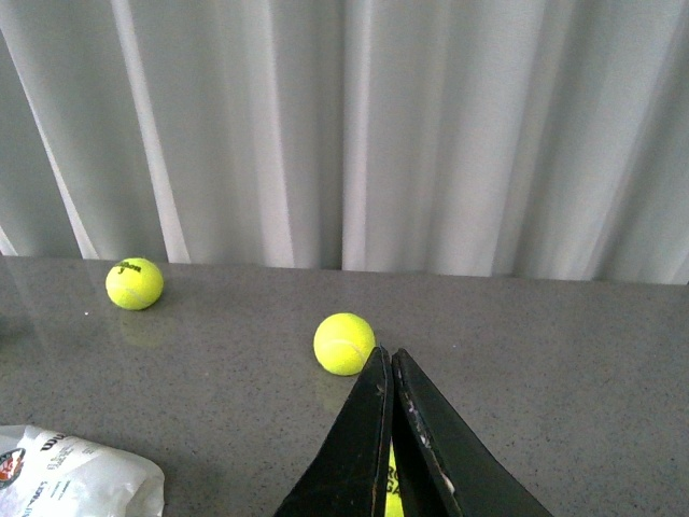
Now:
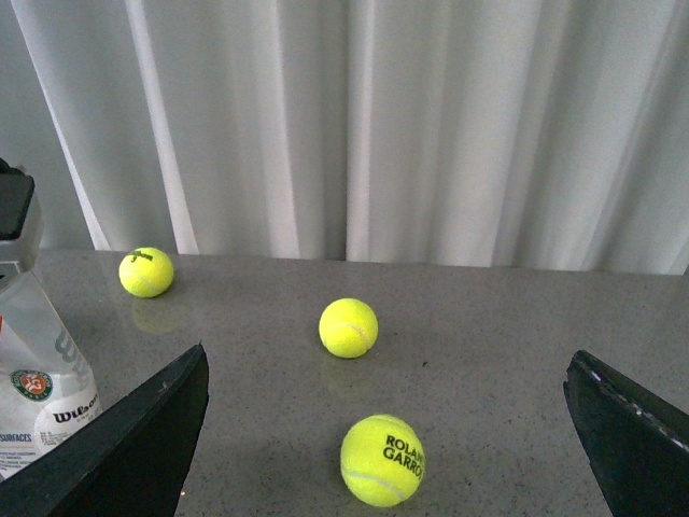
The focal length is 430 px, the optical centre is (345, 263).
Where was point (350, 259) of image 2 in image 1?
[346, 268]
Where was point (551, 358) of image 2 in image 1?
[554, 374]
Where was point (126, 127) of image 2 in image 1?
[114, 132]
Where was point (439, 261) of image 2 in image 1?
[438, 270]
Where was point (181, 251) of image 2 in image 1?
[172, 260]
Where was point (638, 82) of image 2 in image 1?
[644, 88]
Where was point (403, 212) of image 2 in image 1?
[400, 220]
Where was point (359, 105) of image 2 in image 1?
[355, 110]
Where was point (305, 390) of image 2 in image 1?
[299, 410]
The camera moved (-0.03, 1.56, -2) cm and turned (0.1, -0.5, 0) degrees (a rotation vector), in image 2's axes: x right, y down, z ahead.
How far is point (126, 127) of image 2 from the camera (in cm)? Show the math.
Match in image 1: (114, 132)
Lens distortion: small
With the camera's turn undone = (114, 132) rotated by (-0.1, 0.5, 0) degrees = (119, 133)
Shift in x = 119 - 126 = -7 px, too small to triangulate
Depth ≈ 62.7 cm
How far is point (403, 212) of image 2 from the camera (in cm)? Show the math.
Match in image 1: (400, 220)
Lens distortion: small
With the camera's turn undone = (400, 220) rotated by (-0.1, 0.5, 0) degrees = (404, 221)
Shift in y = 221 - 212 = 9 px, too small to triangulate
Depth ≈ 66.5 cm
